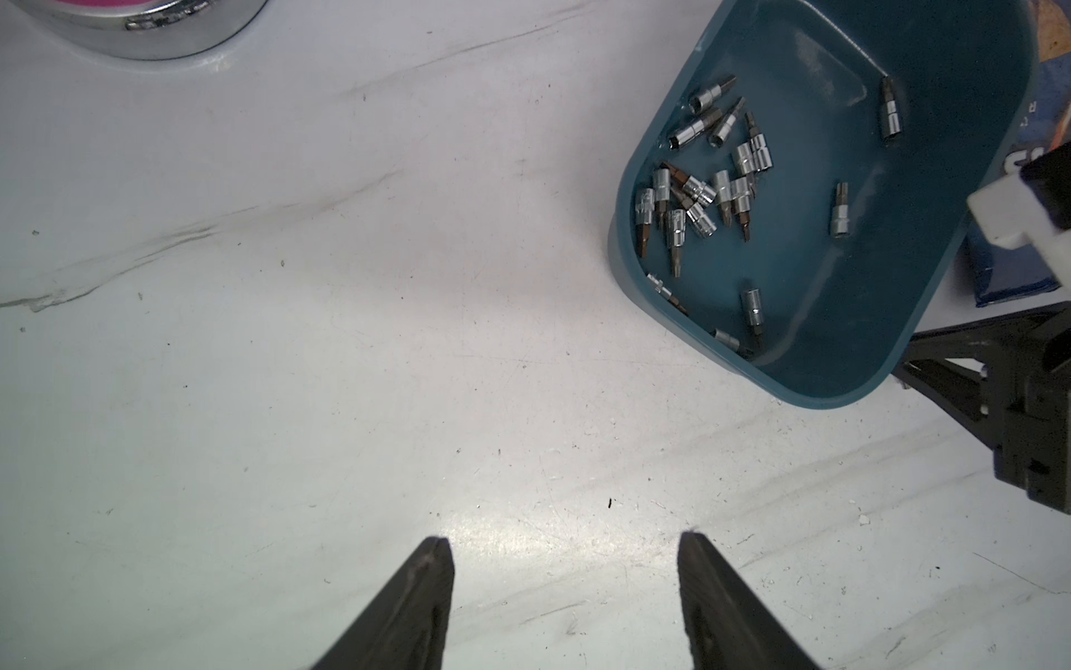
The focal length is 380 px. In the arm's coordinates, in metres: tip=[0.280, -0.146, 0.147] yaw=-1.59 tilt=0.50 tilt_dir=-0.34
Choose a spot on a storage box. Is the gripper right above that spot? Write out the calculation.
Storage box: at (927, 277)
Going straight down, the gripper lands at: (509, 423)
Error right in the picture ≈ 0.208 m
Error up in the picture ≈ 0.078 m
Picture right, in the arm's axes = (cos(yaw), sin(yaw)) = (cos(-1.59), sin(-1.59)) = (-0.019, -1.000)
Picture up, in the arm's axes = (-sin(yaw), cos(yaw)) = (1.000, -0.019)
Move = error right * picture right + error up * picture up = 0.208 * (-0.019, -1.000) + 0.078 * (1.000, -0.019) = (0.074, -0.209) m
Goal = tip + move = (0.280, -0.146) + (0.074, -0.209) = (0.354, -0.355) m
Distance to move = sqrt(0.074^2 + (-0.209)^2) = 0.222 m
Lined up (within 0.02 m)? 0.222 >= 0.02, so no
